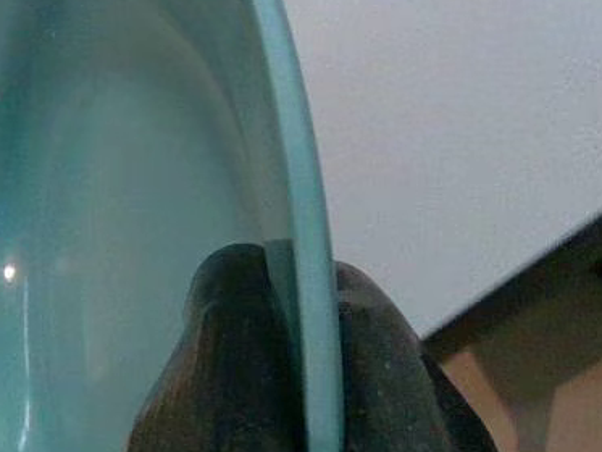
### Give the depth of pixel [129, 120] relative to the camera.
Around 138 millimeters

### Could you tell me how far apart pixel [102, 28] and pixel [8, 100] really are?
Around 55 millimeters

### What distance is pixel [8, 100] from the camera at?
Around 177 millimeters

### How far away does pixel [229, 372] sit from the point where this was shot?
Around 64 millimeters

